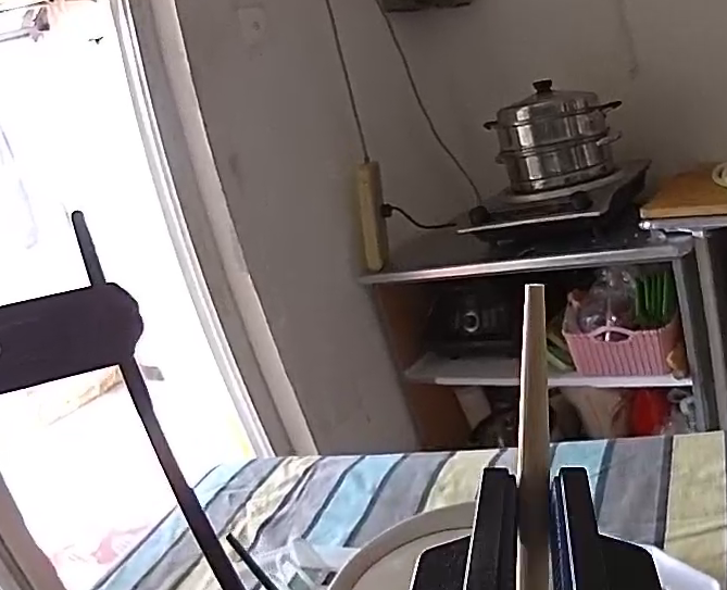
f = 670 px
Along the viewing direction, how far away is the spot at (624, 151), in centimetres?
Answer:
149.9 cm.
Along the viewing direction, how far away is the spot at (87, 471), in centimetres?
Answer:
276.0 cm.
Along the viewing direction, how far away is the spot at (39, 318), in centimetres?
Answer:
13.3 cm.
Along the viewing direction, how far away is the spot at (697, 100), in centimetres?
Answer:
134.7 cm.
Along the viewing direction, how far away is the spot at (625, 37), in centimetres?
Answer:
140.8 cm.
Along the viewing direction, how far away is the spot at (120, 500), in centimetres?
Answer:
244.7 cm.
